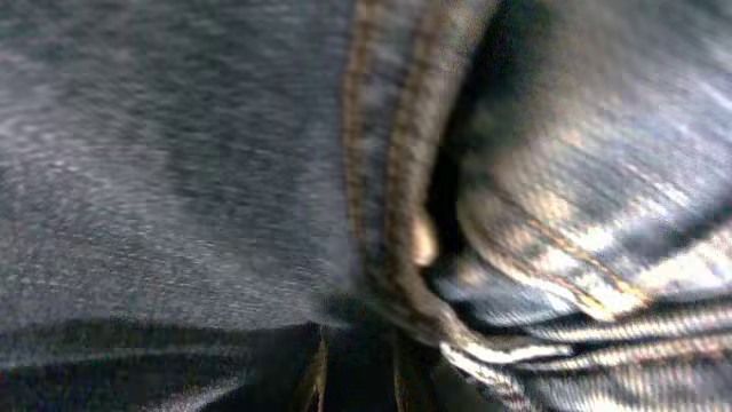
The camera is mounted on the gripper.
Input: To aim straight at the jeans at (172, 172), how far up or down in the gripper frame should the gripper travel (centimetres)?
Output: Shift 4.3 cm up to line up.
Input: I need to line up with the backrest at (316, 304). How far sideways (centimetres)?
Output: I can't see the backrest here.
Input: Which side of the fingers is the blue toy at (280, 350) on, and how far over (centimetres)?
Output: I don't see any blue toy in this image.
